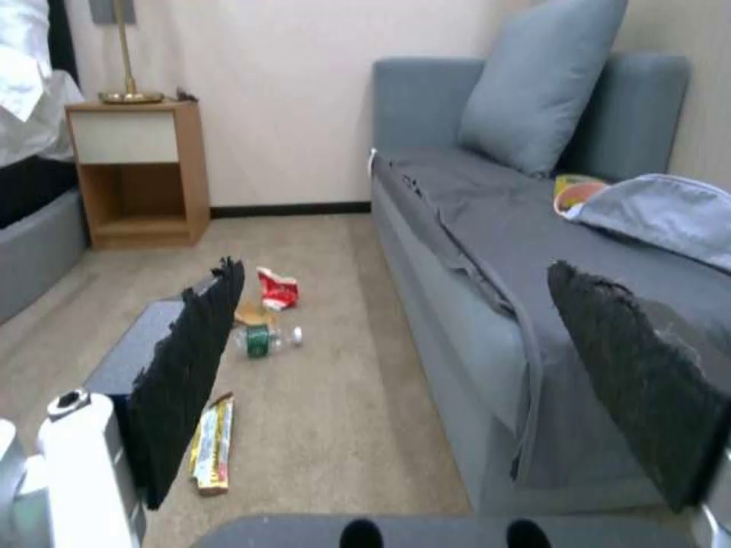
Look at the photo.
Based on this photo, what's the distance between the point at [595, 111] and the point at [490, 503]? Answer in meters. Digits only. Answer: 1.020
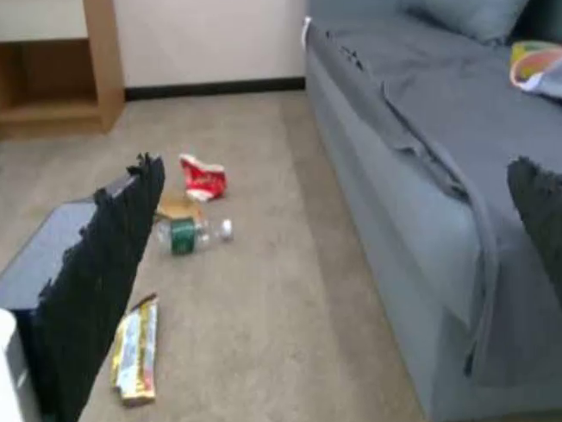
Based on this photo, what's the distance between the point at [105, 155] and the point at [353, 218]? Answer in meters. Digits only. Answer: 0.894
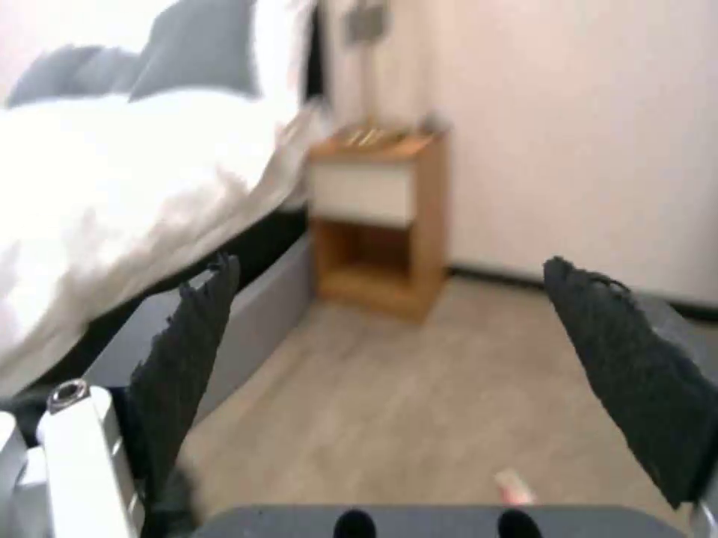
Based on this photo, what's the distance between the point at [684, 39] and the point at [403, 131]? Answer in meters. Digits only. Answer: 0.740
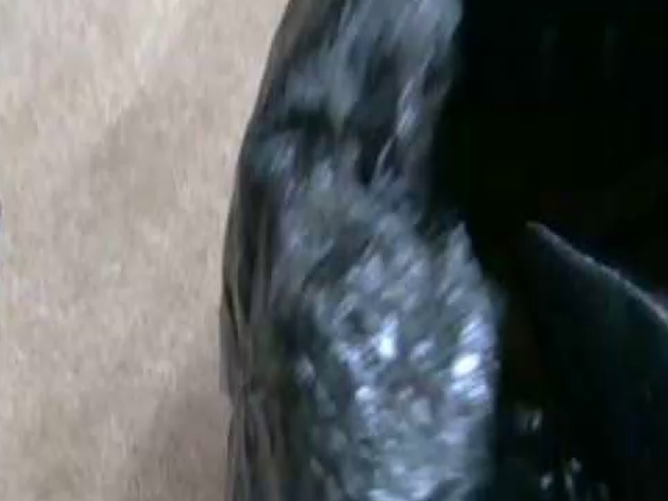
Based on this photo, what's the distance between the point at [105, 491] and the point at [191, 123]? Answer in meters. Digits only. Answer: 0.167
